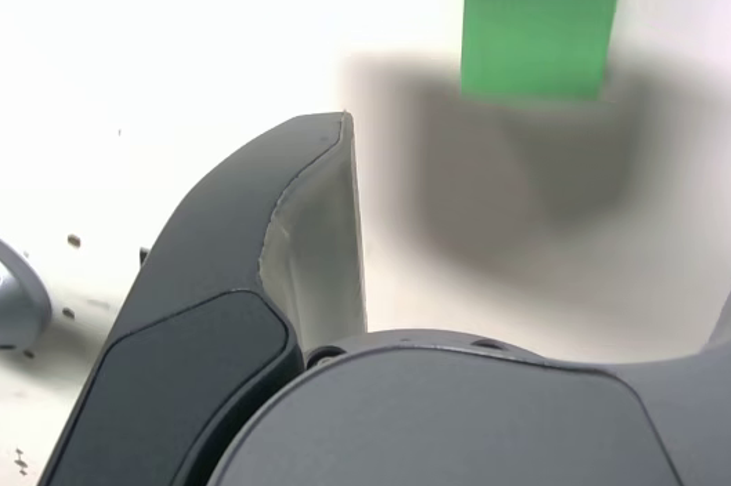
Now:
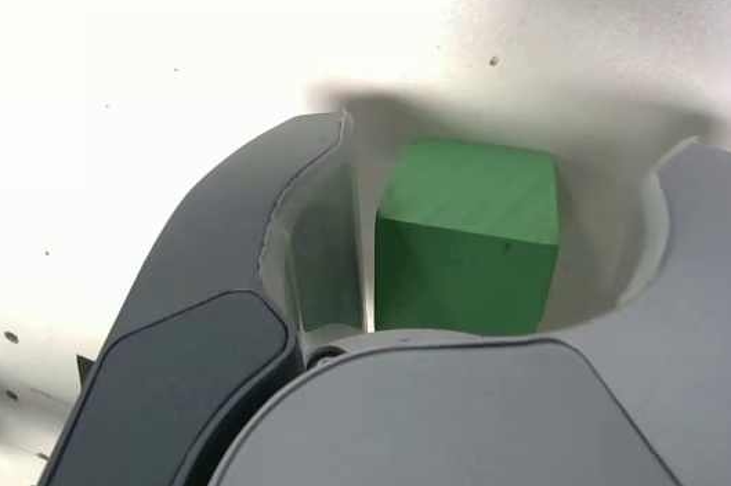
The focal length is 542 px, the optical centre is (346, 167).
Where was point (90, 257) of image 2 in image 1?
[163, 131]
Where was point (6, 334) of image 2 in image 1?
[68, 239]
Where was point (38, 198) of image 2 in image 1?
[116, 72]
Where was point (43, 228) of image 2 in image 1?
[118, 106]
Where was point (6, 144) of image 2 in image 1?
[90, 17]
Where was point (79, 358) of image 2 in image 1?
[142, 253]
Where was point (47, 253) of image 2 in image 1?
[120, 134]
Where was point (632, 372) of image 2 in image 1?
on the gripper
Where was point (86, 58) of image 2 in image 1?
out of view
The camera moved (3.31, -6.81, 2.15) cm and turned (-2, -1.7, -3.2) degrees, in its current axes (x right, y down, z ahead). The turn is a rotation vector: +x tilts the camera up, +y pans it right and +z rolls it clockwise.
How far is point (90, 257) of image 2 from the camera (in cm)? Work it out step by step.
Same point in image 1: (163, 131)
Lens distortion: small
Corrected for the turn = (163, 131) rotated by (2, 1.7, 3.2) degrees = (183, 103)
Shift in y = 103 - 257 = -154 px
Pixels from centre = 103 - 167 = -64 px
Depth = (focal length · move down - pixels from centre · move ahead) / shift = (542 · (-6.81) - (-64) · 2.15) / (-154) = (-3691.02 - (-137.6)) / (-154) = -3553.42 / (-154) = 23.1 cm
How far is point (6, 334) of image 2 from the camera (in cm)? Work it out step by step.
Same point in image 1: (68, 239)
Lens distortion: small
Corrected for the turn = (68, 239) rotated by (2, 1.7, 3.2) degrees = (86, 204)
Shift in y = 204 - 334 = -130 px
Pixels from centre = 204 - 167 = 37 px
Depth = (focal length · move down - pixels from centre · move ahead) / shift = (542 · (-6.81) - 37 · 2.15) / (-130) = (-3691.02 - 79.55) / (-130) = -3770.57 / (-130) = 29.0 cm
